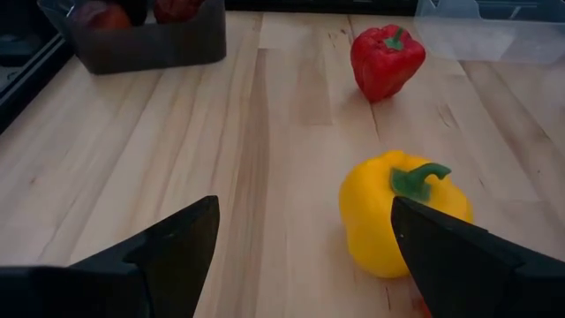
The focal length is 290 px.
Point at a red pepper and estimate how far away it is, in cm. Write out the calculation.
Pixel: (387, 53)
Edge pixels: (356, 37), (404, 81)
Size in the image = sqrt((404 - 356)**2 + (81 - 37)**2) = 65 px
True size ~ 6.8 cm
Distance = focal length * true size / size in the image = 290 * 6.8 / 65 = 30.3 cm
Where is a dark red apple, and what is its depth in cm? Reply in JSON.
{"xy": [99, 14], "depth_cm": 32.2}
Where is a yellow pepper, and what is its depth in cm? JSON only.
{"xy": [393, 175], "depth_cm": 17.2}
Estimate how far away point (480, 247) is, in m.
0.067
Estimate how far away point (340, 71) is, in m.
0.369
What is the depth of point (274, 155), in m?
0.279
